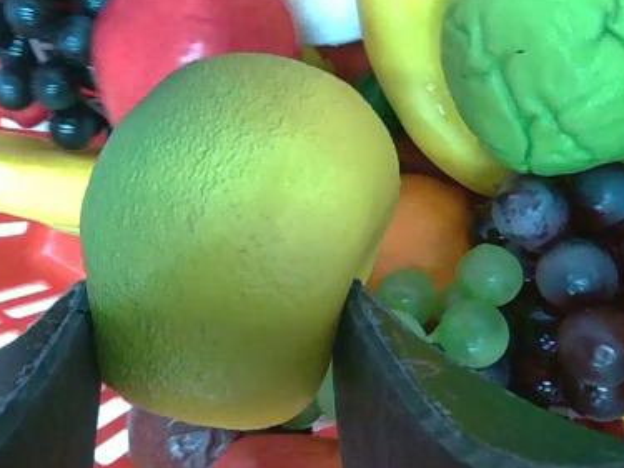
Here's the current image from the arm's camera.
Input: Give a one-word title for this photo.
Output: Fruit
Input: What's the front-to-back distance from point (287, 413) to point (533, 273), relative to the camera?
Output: 8.8cm
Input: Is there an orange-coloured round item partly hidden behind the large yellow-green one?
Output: Yes, part of a round orange item shows behind it.
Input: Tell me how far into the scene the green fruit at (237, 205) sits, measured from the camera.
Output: 11.4cm
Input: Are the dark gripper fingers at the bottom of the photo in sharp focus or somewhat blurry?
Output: They look somewhat blurry.
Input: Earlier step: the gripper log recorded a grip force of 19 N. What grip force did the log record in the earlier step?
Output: 19 N
